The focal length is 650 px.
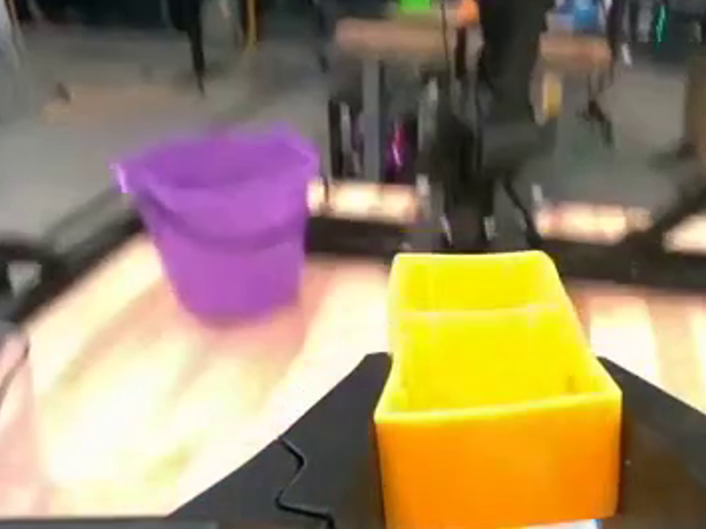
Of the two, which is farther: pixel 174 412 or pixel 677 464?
pixel 174 412

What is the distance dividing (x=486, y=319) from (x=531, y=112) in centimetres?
47.7

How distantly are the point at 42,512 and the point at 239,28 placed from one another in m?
5.070

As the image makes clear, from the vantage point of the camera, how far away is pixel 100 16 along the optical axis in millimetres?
5483

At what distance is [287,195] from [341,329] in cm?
13.5

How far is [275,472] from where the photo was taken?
0.067 metres

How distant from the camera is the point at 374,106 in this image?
7.190 ft

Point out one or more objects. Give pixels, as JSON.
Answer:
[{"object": "yellow-orange brick", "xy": [490, 402]}]

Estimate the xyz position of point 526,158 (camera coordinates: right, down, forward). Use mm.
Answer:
(154, -94, 559)

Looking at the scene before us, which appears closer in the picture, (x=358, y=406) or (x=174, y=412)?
(x=358, y=406)

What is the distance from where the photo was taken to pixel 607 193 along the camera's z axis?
287.5 cm

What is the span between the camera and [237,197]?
0.520m

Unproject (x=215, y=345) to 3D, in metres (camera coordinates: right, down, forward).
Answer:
(-0.119, 0.072, 0.587)

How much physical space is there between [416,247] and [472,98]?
19.4 centimetres

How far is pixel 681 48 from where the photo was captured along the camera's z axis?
1931 millimetres

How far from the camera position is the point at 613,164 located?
318.1 centimetres

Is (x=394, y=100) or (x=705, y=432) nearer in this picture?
(x=705, y=432)

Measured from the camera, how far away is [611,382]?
3.45 inches
